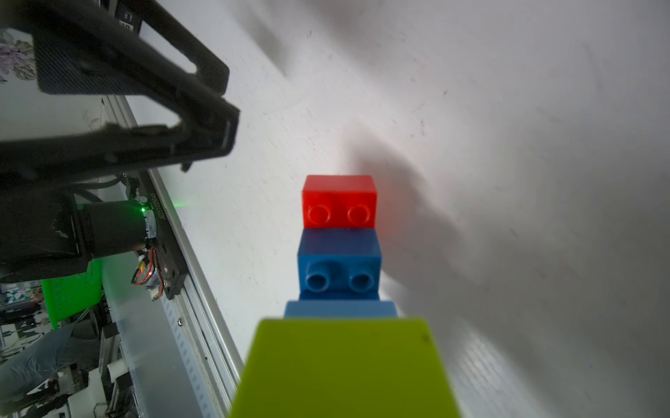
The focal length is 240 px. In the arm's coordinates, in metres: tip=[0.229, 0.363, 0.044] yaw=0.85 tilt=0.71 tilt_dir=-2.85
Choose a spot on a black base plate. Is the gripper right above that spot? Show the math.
Black base plate: pixel (161, 220)
Where the gripper would land: (376, 304)
Offset right in the picture ≈ -0.297 m
Offset up in the picture ≈ 0.013 m
Picture right, in the arm's axes = (cos(yaw), sin(yaw)) = (cos(0.85), sin(0.85)) = (0.660, 0.751)
Picture up, in the arm's axes = (-sin(yaw), cos(yaw)) = (-0.751, 0.660)
Move = offset right * picture right + offset up * picture up = -0.297 * (0.660, 0.751) + 0.013 * (-0.751, 0.660) = (-0.206, -0.214) m
Goal = tip + move = (0.229, 0.363) + (-0.206, -0.214) = (0.023, 0.149) m
Length of the move = sqrt((-0.206)^2 + (-0.214)^2) = 0.297 m
Lined up (within 0.02 m)? 0.297 >= 0.02, so no
